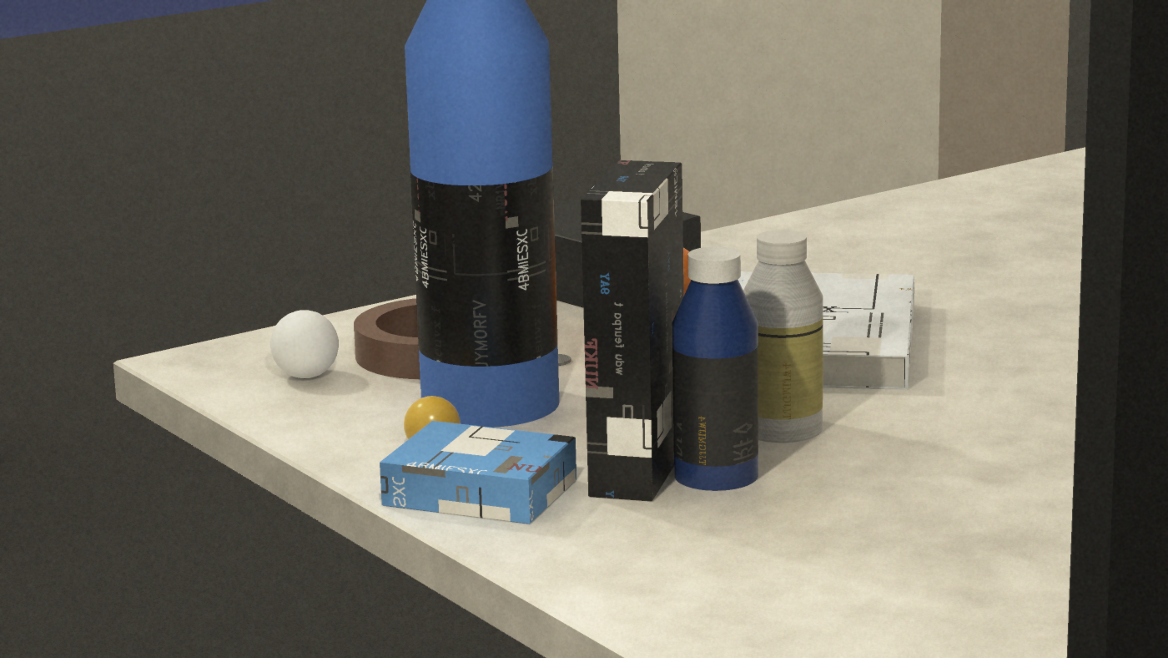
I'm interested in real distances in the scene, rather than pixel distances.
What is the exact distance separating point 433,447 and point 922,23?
73.58 inches

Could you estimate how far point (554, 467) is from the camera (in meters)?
1.458

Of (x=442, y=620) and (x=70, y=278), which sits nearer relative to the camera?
(x=442, y=620)

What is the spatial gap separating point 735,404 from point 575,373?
239 millimetres

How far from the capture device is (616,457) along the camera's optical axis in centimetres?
145.6

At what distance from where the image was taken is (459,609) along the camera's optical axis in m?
2.915

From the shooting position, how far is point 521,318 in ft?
5.148

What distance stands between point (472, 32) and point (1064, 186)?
0.749 metres

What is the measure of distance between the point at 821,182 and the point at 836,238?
4.852ft

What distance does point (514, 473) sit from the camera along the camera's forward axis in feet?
4.696

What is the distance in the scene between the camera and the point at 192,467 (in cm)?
337.2

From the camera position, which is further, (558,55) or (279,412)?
(558,55)

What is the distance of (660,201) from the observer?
4.711 feet

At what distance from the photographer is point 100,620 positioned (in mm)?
2908

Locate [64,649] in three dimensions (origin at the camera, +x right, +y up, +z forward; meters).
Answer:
(-0.578, -0.356, 2.838)

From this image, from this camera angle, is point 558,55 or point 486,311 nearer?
point 486,311

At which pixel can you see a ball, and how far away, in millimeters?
(304, 344), 1657 millimeters

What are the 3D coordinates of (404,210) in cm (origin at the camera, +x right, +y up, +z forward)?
(-32.3, 21.2, 458.2)
